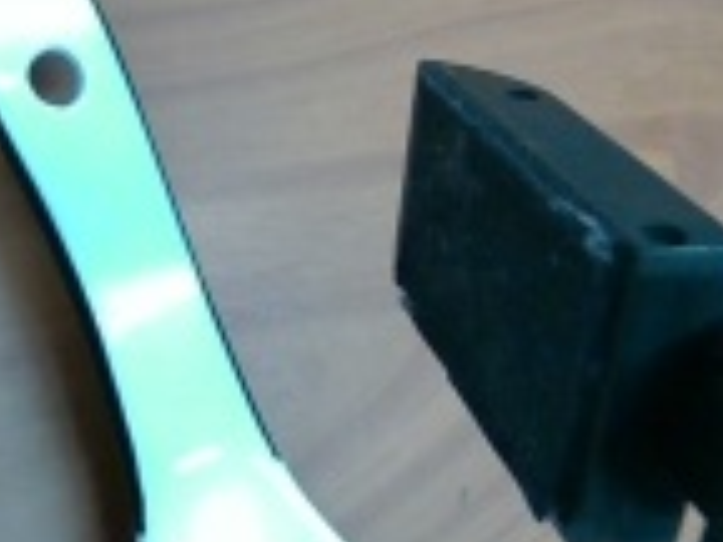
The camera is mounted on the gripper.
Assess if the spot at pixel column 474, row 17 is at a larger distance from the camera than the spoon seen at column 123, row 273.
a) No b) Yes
b
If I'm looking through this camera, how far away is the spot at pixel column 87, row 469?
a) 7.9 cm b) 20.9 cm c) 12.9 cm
c
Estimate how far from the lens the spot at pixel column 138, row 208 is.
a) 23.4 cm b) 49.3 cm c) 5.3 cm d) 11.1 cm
d
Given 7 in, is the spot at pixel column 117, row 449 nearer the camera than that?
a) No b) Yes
b
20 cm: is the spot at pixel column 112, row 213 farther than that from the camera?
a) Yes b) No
b
